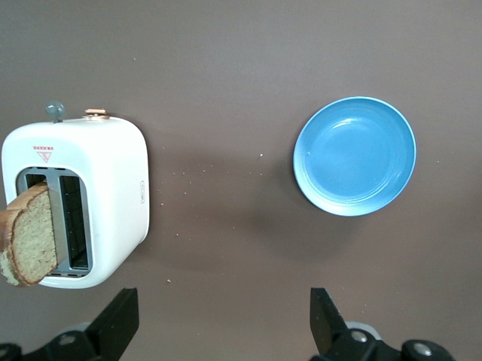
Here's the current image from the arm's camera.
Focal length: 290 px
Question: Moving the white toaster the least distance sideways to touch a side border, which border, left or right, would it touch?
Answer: Left

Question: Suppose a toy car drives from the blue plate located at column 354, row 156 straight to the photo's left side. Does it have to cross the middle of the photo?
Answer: Yes

